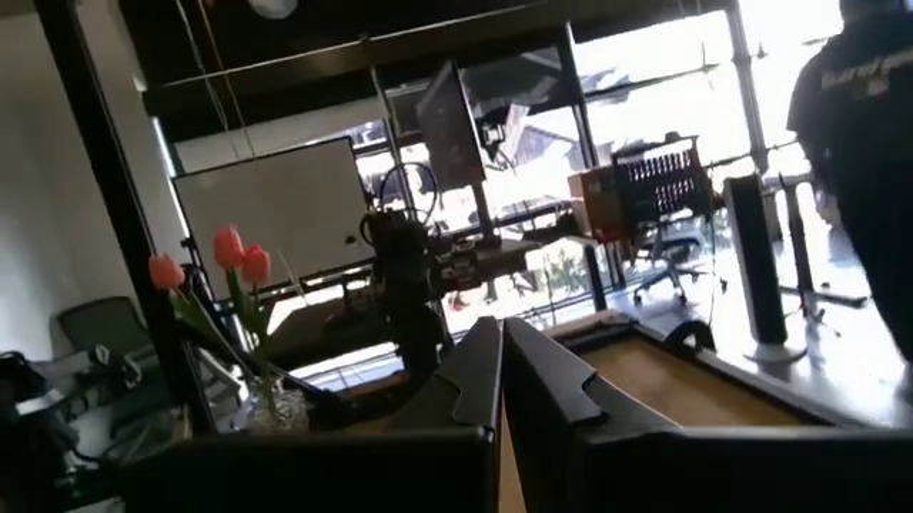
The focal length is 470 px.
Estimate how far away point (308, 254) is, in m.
3.25
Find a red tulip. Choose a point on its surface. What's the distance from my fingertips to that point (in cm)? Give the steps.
Where the fingertips would meet: pixel (510, 335), depth ≈ 10.9 cm
Red tulip: pixel (226, 244), depth ≈ 52.9 cm
Ahead = object depth − fingertip depth = 52.9 − 10.9 = 42.0 cm
Right of the fingertips ≈ -28.5 cm
Down from the fingertips ≈ -3.3 cm
Straight-line distance = √(ahead² + right² + down²) = √(42.0² + (-28.5)² + (-3.3)²) = 50.9 cm
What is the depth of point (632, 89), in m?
4.03
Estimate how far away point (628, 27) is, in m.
3.92
